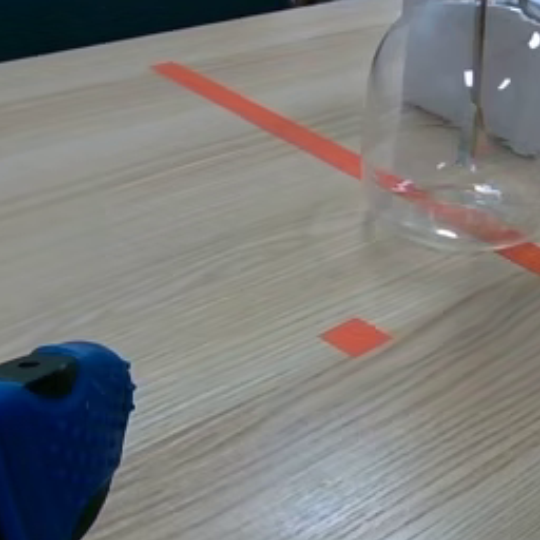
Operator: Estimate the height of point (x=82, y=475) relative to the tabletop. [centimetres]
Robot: 11
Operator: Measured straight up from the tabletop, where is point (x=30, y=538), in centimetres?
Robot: 11
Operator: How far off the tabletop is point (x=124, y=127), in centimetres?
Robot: 0
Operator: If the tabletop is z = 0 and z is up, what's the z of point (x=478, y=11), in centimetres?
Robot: 10
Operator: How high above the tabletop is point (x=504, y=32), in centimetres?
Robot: 9
